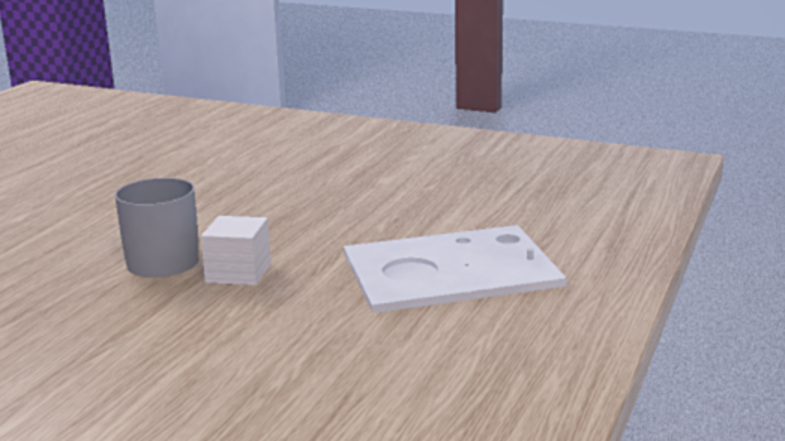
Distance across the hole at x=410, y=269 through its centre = 2.0 inches
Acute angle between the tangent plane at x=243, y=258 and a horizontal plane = 90°
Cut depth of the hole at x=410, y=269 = 0.2 inches
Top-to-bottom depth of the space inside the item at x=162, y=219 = 2.5 inches
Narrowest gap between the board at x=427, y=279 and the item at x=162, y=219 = 5.2 inches
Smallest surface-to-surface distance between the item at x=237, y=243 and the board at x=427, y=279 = 2.7 inches
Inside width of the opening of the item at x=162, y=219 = 2.6 inches
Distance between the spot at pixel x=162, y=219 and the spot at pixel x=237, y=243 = 2.8 inches
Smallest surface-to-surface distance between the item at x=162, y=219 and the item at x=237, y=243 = 0.8 inches
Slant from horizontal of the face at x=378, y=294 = 1°
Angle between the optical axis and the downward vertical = 68°
